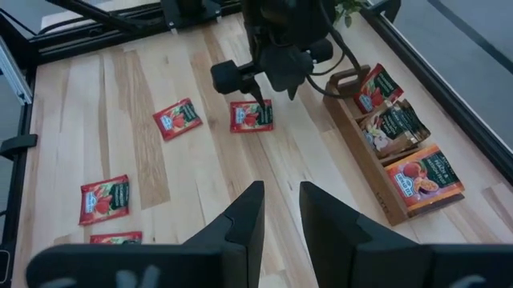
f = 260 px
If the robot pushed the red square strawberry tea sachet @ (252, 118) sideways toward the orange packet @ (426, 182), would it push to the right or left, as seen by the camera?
Right
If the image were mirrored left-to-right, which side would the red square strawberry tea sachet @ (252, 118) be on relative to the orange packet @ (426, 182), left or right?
Right
